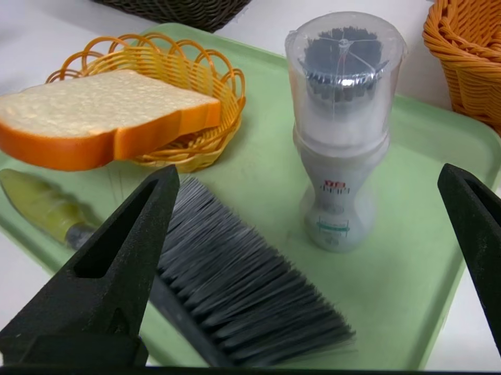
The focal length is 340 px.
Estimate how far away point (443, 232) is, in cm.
23.4
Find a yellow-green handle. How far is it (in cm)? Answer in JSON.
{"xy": [39, 202], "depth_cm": 24.9}
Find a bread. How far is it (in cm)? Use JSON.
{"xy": [72, 124], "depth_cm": 19.9}
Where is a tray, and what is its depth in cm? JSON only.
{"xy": [388, 283], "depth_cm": 22.0}
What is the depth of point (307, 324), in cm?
17.1
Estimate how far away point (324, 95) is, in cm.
11.3
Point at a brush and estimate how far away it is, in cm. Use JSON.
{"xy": [246, 309], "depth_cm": 17.6}
